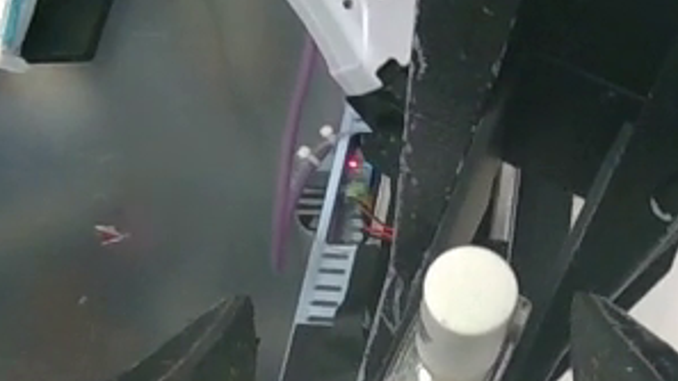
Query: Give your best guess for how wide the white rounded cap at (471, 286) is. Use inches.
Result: 0.6
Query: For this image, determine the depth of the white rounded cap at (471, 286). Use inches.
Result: 5.8
